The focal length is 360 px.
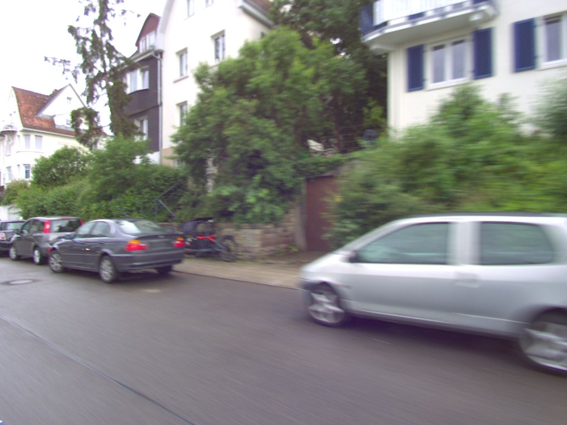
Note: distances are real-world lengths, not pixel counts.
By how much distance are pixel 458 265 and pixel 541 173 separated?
497 centimetres

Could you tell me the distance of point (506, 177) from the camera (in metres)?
7.83

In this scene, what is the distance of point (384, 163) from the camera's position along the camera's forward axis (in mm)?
9244

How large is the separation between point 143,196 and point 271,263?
8235mm

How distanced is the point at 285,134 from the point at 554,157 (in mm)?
6720

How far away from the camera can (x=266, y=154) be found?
10834 mm

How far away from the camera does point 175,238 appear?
825cm

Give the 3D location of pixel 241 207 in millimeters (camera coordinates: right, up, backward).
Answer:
(-1279, 147, -10720)

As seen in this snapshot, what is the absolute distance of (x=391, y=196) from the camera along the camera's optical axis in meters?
7.76

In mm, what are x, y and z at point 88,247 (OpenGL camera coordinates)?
(-4620, -808, -8241)

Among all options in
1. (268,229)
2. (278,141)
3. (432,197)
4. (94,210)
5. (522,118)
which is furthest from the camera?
(94,210)

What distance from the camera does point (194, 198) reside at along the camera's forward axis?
14.9 meters

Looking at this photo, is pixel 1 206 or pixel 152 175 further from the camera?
pixel 1 206

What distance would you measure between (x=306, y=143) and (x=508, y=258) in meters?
13.0

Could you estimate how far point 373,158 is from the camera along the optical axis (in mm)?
9702

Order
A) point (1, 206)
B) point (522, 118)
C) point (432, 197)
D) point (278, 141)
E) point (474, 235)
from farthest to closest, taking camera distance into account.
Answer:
point (1, 206)
point (278, 141)
point (522, 118)
point (432, 197)
point (474, 235)

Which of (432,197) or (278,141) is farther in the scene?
(278,141)

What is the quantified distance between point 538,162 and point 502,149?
5.43 ft

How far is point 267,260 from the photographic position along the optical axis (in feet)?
33.0

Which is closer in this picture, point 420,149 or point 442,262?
point 442,262

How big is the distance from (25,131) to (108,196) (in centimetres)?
2900

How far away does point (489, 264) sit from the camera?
12.2ft

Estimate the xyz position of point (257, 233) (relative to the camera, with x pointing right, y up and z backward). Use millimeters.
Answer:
(-743, -588, -10226)
